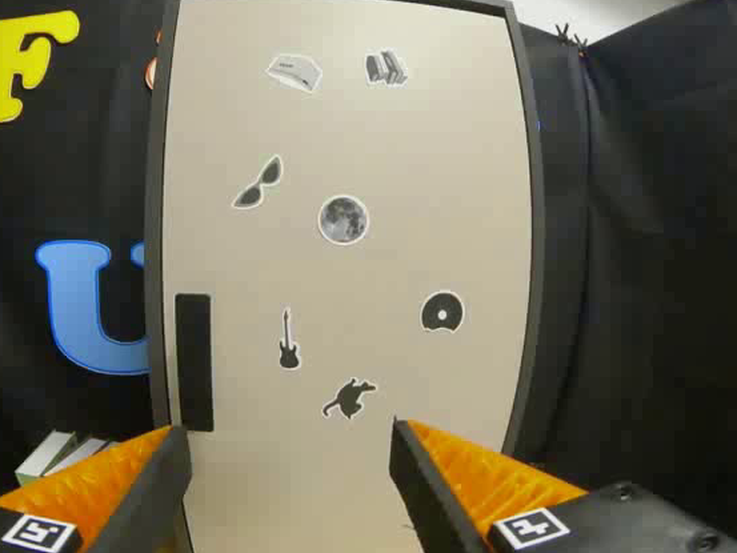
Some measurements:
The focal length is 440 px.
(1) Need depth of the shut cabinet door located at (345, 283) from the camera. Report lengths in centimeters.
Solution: 39.5 centimeters
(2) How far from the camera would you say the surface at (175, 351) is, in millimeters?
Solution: 365 millimeters
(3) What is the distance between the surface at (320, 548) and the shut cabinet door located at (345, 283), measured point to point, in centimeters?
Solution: 37.1 centimeters
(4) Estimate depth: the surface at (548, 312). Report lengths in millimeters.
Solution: 1163 millimeters
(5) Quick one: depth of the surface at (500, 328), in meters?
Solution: 0.437 meters
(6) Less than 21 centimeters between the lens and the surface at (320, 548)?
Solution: no
